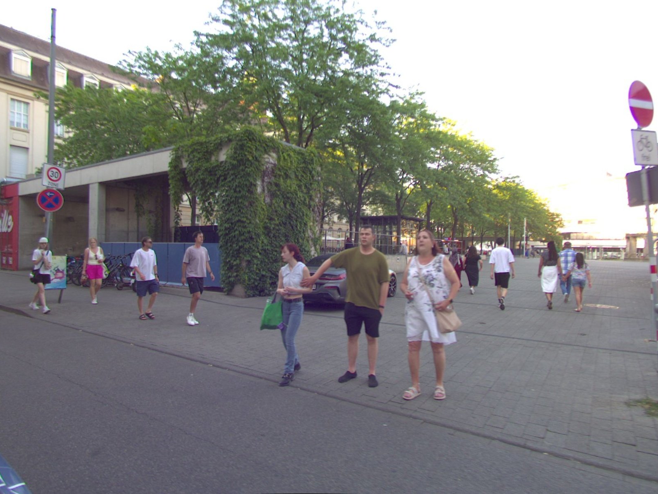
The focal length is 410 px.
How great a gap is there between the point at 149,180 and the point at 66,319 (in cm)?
979

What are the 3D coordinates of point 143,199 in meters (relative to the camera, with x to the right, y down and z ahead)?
(-8.22, -2.06, 17.82)

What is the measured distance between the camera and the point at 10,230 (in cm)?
2345

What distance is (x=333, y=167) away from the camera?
667 inches

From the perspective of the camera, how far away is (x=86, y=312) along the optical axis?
9661mm

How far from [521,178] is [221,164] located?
37.4 meters

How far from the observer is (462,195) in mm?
31477

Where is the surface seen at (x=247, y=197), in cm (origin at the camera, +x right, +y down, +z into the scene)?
(-247, -147, 1238)

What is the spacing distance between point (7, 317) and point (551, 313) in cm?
1272

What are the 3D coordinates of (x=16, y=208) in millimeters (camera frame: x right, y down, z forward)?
(-17935, -2121, 22690)

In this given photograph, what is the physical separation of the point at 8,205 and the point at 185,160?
1730 cm

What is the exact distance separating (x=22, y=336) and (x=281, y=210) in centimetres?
825

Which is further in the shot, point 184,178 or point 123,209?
point 123,209

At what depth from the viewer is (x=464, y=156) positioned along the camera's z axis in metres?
39.5

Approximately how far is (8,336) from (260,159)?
7.91 metres

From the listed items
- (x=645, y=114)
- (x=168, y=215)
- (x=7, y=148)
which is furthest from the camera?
(x=7, y=148)

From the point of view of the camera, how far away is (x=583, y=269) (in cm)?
1053

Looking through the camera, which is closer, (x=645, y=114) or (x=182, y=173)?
(x=645, y=114)

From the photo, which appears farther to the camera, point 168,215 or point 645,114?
point 168,215

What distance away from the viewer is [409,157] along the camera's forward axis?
63.9 feet

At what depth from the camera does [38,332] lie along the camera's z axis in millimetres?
7422

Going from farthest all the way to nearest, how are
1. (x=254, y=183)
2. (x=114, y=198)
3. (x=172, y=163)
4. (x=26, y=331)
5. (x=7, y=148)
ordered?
(x=7, y=148), (x=114, y=198), (x=172, y=163), (x=254, y=183), (x=26, y=331)

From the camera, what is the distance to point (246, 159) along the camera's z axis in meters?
12.3
